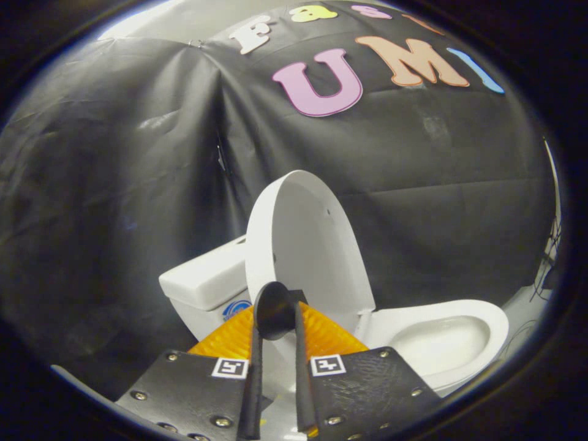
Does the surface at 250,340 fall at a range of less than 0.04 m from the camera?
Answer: no
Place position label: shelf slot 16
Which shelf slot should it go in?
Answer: It should go in shelf slot 16.
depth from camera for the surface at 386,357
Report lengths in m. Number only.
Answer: 0.062
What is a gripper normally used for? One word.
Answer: Grasping
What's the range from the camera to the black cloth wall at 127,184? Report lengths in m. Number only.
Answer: 0.540
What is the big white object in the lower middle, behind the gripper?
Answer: A toilet
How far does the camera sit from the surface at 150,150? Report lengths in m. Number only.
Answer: 0.594
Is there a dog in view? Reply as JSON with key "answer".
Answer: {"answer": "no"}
